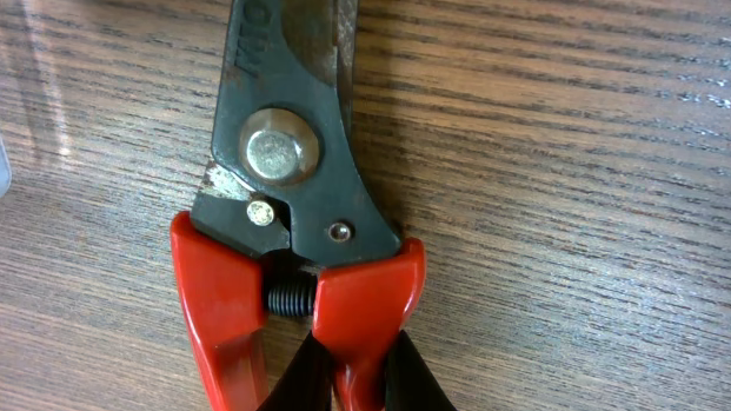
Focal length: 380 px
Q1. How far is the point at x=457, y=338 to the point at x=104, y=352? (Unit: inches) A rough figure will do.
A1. My estimate is 5 inches.

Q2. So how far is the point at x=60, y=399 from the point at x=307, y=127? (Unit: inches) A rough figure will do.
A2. Just about 6 inches.

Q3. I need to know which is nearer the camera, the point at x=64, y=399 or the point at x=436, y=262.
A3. That's the point at x=436, y=262.

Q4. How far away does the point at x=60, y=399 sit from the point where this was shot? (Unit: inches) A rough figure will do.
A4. That's 6 inches.

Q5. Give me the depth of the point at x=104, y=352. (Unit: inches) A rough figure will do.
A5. 5 inches, roughly.

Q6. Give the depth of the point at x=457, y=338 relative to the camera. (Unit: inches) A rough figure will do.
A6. Maybe 4 inches.

